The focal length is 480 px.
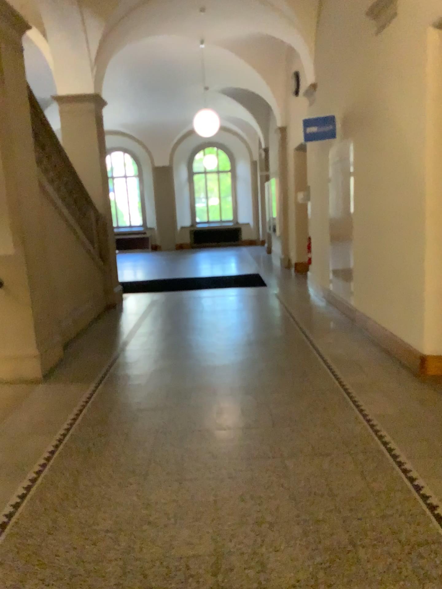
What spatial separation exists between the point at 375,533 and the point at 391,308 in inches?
103

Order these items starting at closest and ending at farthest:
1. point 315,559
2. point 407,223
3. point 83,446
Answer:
point 315,559
point 83,446
point 407,223

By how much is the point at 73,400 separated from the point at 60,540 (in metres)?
1.75

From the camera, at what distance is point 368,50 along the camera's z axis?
4871 mm

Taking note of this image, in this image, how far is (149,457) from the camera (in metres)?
2.93

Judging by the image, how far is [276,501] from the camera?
8.00 ft

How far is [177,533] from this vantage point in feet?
7.32

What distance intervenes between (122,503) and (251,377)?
1903 mm

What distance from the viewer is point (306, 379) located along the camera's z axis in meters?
4.05

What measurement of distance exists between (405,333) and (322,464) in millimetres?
1877

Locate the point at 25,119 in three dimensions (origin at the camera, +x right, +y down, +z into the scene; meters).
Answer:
(-1.76, -1.52, 4.36)

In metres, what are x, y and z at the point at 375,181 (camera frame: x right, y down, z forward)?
(1.52, -1.04, 4.73)

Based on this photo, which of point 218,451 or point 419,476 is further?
point 218,451

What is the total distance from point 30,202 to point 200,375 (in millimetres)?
2204

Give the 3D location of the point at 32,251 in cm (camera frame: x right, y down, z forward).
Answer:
(-174, -35, 448)

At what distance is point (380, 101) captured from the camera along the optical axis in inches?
179

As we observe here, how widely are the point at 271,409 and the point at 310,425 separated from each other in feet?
1.20

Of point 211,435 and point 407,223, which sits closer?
point 211,435

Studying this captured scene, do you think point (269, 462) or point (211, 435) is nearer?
point (269, 462)

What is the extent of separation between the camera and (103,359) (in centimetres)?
498

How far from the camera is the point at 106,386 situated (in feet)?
13.7

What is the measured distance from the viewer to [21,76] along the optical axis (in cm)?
438

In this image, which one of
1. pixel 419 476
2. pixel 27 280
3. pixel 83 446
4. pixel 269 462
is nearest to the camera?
pixel 419 476
